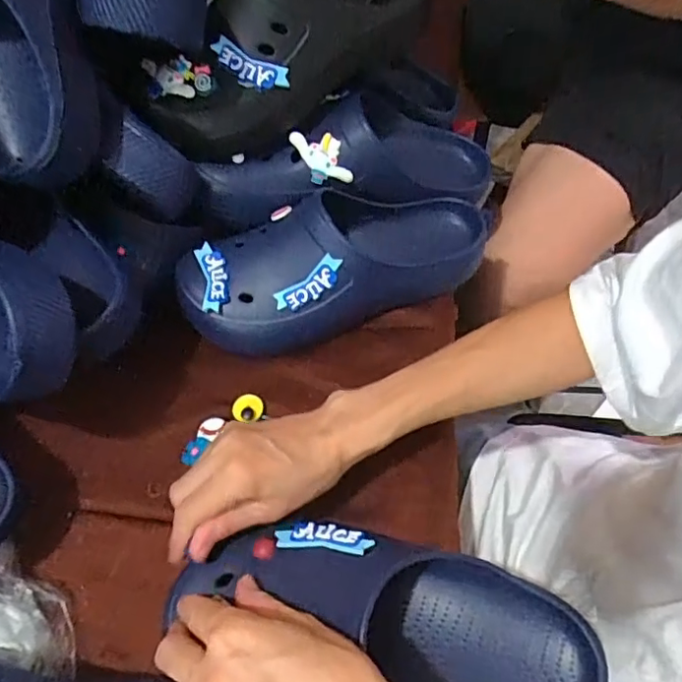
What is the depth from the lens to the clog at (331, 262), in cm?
50.1
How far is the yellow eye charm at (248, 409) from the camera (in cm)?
47.3
